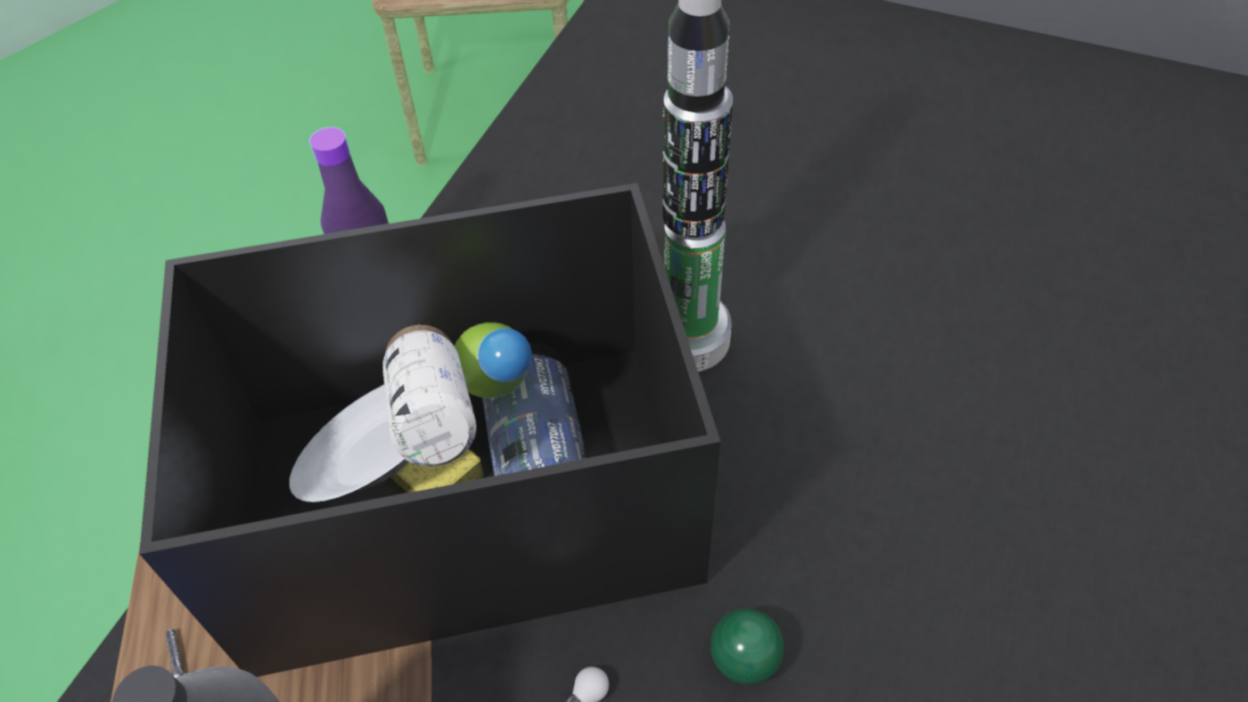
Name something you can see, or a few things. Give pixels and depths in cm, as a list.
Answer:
- plate (348, 453): 89.9 cm
- bolt (174, 653): 82.4 cm

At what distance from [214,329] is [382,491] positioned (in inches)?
7.96

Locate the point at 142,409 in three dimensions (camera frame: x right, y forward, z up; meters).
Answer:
(-1.015, 2.150, -0.123)

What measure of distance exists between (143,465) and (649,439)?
1504mm

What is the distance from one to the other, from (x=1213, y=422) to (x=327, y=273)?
81.0 centimetres

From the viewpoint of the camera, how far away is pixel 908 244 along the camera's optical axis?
3.593 feet

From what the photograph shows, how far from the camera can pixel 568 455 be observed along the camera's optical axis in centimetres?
85.1

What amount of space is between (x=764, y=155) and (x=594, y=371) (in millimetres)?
367

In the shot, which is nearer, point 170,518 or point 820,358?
point 170,518

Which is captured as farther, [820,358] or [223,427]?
[820,358]

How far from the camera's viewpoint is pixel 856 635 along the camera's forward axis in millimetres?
830

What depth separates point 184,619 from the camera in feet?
2.792

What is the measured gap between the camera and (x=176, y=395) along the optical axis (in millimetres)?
750

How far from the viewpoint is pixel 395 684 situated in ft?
2.668

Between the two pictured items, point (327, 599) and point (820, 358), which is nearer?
point (327, 599)

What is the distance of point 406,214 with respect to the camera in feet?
8.171

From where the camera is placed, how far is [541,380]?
0.893 meters

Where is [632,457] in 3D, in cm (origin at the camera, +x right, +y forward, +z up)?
(0.6, 68.1, -7.1)
